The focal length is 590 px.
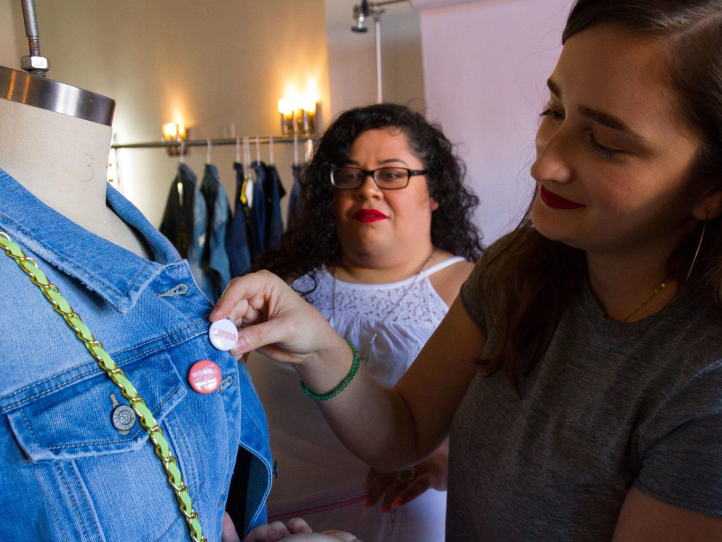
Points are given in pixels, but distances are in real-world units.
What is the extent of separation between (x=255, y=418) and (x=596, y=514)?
494 mm

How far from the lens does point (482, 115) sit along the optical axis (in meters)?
2.42

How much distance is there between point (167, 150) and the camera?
386cm

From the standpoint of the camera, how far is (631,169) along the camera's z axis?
74 centimetres

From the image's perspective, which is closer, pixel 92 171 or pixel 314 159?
pixel 92 171

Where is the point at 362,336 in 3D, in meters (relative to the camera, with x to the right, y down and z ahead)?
(0.00, 0.18, 1.65)

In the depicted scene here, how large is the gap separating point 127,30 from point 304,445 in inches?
142

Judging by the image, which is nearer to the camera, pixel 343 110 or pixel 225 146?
pixel 343 110

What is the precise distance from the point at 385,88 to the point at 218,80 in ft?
4.83

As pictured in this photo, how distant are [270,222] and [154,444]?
7.88ft

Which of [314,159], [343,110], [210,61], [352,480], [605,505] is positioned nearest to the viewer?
[605,505]

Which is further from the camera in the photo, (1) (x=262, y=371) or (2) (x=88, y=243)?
(1) (x=262, y=371)

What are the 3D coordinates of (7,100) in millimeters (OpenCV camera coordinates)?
(-397, -191, 667)

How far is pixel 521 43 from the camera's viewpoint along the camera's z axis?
7.61 ft

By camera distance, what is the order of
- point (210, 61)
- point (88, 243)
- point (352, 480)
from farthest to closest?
1. point (210, 61)
2. point (352, 480)
3. point (88, 243)

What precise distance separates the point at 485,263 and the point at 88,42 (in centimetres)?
400

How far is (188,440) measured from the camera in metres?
0.65

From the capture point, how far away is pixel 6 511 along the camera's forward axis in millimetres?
545

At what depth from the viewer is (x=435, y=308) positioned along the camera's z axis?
5.61ft

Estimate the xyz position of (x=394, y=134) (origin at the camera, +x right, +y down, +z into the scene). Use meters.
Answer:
(0.10, -0.42, 1.81)

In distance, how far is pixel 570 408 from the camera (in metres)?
0.85

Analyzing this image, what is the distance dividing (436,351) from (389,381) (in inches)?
18.6

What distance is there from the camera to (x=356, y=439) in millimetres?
1084
